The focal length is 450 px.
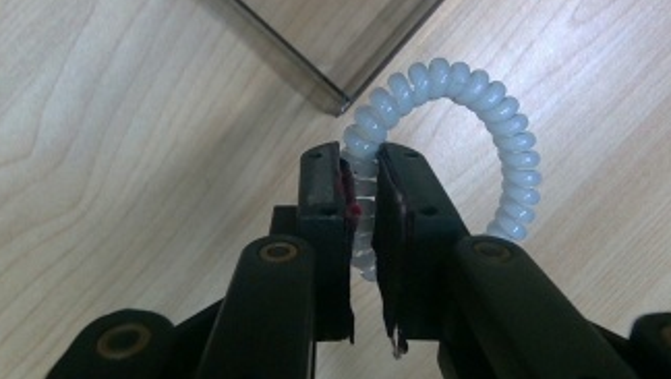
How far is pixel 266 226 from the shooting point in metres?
0.171

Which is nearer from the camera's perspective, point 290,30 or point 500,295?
point 500,295

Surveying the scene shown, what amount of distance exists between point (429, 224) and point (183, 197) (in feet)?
0.381

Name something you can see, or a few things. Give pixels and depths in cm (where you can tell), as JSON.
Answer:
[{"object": "coil hair tie", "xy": [458, 114]}, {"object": "box lid", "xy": [334, 98], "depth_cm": 16.3}]

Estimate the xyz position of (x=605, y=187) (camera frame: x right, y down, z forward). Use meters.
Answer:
(0.105, -0.001, 0.178)

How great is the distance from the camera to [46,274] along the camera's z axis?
0.555 feet

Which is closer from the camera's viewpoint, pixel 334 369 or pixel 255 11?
pixel 255 11

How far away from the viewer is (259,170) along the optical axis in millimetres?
167

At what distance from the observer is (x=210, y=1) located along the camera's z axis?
15.5 cm

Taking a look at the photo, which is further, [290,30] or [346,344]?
[346,344]

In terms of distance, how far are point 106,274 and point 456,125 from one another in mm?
145

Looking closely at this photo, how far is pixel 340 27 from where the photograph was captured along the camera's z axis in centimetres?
16.0

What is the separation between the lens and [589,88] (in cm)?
17.0

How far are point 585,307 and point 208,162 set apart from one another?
160 millimetres

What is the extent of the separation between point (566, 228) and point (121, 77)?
178mm

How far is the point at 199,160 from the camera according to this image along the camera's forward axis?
0.542 ft

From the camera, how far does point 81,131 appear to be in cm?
16.0

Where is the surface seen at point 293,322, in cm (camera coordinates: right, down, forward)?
(-0.6, 1.7, 5.8)
